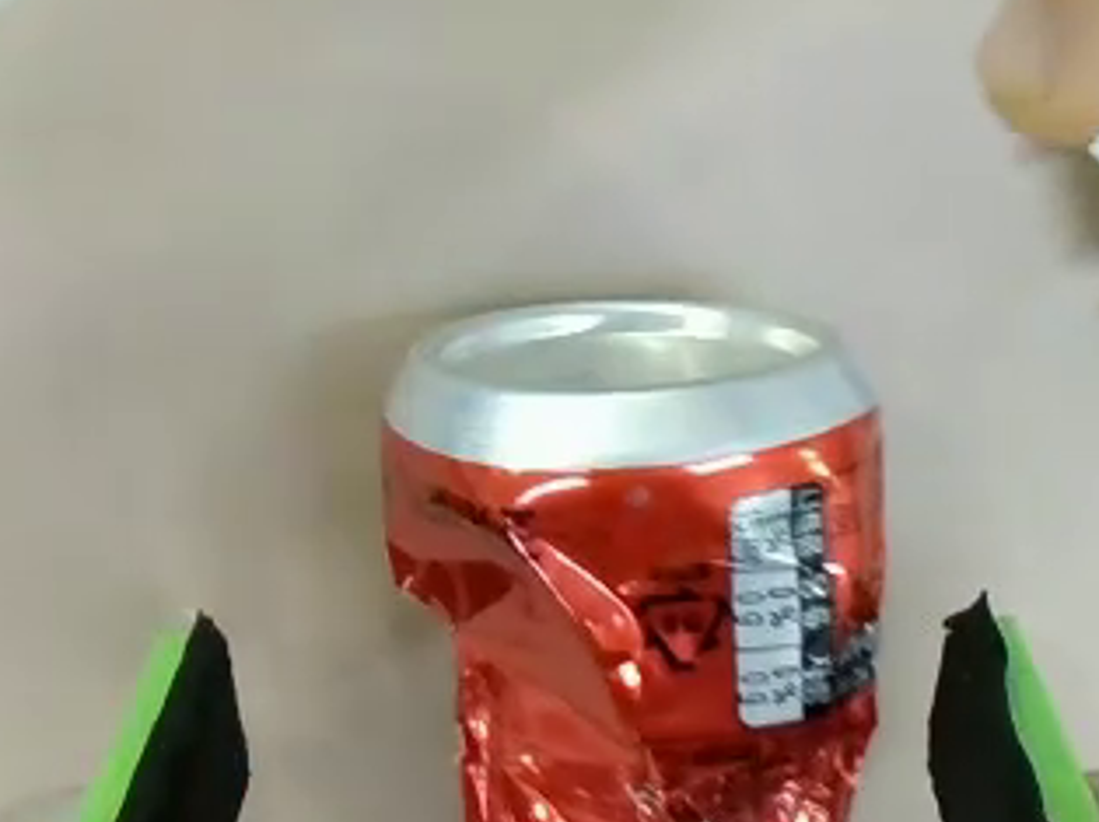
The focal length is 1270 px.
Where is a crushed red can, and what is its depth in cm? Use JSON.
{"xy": [628, 484], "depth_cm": 11.0}
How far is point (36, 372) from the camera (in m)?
0.152
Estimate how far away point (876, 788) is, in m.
0.173
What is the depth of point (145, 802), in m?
0.105
